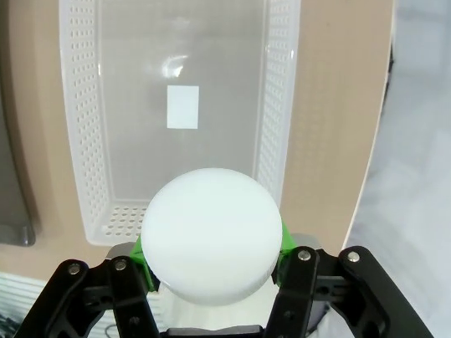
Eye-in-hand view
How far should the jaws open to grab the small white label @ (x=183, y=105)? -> I'd say 1.4 in.
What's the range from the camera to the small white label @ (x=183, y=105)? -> It's about 13.4 in away.
